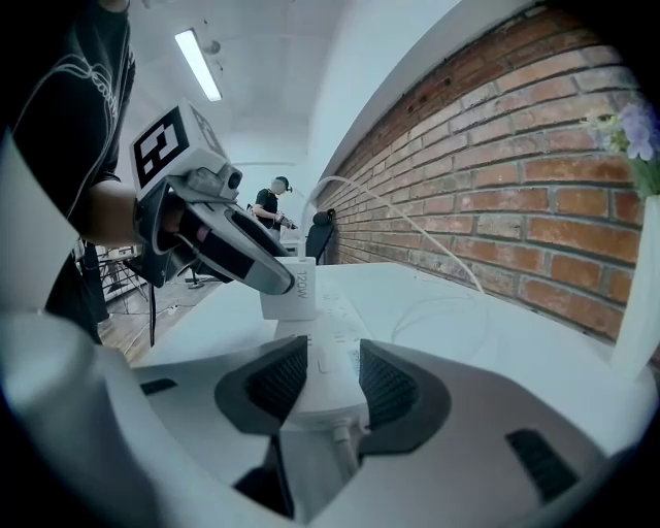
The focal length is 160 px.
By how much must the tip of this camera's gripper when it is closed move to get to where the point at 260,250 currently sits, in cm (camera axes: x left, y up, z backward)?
(5.0, 6.4, -1.4)

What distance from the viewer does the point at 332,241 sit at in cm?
165.5

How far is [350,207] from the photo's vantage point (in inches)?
45.08

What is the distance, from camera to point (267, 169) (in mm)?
2422

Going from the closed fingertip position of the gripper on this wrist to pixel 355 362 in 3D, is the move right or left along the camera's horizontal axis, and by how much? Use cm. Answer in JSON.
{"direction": "right", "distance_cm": 2.8}

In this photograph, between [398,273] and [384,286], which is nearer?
[384,286]

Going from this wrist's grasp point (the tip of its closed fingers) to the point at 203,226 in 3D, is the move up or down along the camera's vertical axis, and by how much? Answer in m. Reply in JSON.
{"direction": "up", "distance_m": 0.080}

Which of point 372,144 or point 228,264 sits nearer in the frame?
point 228,264

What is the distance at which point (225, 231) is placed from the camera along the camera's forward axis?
101 millimetres

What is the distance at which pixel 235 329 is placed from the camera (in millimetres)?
175

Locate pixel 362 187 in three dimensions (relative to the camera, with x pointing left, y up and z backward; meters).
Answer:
(-0.202, 0.481, -0.908)

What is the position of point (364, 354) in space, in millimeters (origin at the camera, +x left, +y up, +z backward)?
(-24, -64, -99)

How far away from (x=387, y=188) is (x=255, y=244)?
2.356ft

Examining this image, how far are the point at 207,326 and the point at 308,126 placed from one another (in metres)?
3.493

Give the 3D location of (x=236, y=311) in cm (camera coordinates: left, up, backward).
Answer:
(14.8, -7.6, -21.8)

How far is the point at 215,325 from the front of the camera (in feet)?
0.581

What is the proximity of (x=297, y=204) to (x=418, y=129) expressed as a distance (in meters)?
2.478

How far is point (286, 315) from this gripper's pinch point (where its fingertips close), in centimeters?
6.1

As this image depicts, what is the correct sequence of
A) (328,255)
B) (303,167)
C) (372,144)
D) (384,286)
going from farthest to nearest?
(303,167) → (328,255) → (372,144) → (384,286)

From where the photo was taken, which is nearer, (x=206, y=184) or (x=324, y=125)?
(x=206, y=184)

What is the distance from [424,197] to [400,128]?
1.169ft

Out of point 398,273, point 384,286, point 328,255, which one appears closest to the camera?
point 384,286

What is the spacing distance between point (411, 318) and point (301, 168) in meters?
3.029

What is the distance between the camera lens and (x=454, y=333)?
6.47 inches

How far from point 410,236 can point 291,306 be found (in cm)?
53.5

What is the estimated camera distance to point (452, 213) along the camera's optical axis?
1.183 ft

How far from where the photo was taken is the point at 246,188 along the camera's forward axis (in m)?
2.407
